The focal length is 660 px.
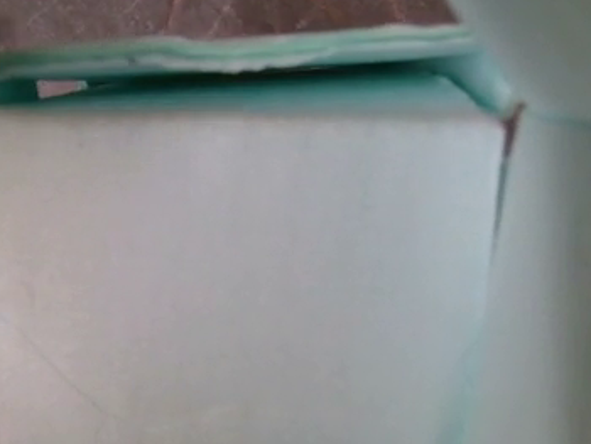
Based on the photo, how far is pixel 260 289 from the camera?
0.161 ft

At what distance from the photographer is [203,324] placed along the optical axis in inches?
1.95

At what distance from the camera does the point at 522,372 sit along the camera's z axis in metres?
0.050

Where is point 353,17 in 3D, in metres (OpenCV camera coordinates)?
(0.014, -0.050, 0.168)

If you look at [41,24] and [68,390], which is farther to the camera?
[41,24]

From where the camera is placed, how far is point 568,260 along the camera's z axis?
4.9 centimetres

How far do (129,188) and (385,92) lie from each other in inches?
0.83

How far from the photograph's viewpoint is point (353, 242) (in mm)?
49

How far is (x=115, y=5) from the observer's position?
16.8 cm

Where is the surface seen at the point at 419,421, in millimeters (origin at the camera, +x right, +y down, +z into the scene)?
(10, 15, 51)

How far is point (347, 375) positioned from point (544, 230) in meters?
0.018

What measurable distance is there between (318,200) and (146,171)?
0.50 inches

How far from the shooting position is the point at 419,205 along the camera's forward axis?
1.91 inches

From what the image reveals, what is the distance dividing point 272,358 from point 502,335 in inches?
0.67

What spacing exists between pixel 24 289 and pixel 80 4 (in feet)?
0.456

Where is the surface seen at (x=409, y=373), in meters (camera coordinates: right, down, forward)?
(0.009, 0.012, 0.051)

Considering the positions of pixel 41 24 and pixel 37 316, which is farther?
pixel 41 24

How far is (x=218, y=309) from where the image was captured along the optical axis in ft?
0.162

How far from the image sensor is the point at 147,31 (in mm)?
169

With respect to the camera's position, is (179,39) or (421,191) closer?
(421,191)
